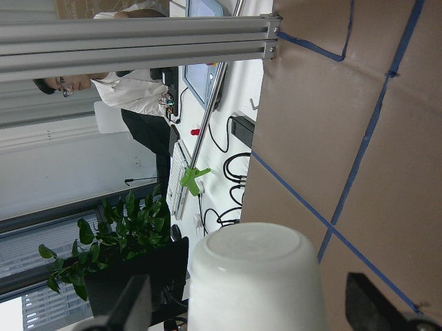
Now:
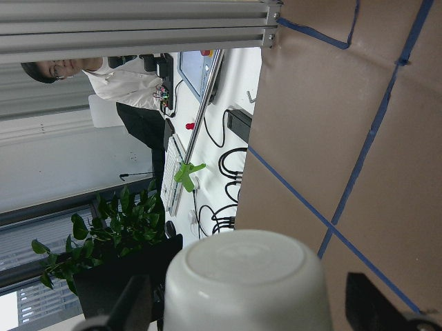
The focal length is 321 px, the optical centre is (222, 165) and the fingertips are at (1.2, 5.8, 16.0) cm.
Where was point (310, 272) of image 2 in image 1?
[305, 252]
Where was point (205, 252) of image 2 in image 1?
[222, 239]
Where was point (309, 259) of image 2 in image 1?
[304, 243]
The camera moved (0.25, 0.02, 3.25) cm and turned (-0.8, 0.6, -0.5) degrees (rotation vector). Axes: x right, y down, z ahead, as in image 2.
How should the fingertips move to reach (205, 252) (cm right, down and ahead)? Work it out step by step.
In image 1: (222, 239)
Lens distortion: small
Without the rotation = (222, 239) rotated by (0.8, -0.6, 0.5) degrees = (218, 234)
Parallax in y = 234 − 252 = -18 px
Pixels from centre = 234 − 165 = 69 px
Depth = (focal length × move down − pixels from centre × move ahead) / parallax = (321 × 0.02 − 69 × 3.25) / (-18) = (6.42 − 224.25) / (-18) = -217.83 / (-18) = 12.1 cm
Right of the camera = (x − centre x) × depth / focal length = (205 − 222) × 12.1 / 321 = -0.6 cm
Down from the camera = (y − centre y) × depth / focal length = (252 − 165) × 12.1 / 321 = 3.3 cm
Offset = (right, down, depth) − fingertips = (-0.6, 3.3, 12.1) − (1.2, 5.8, 16.0) = (-1.8, -2.5, -3.9) cm
Between the fingers? no
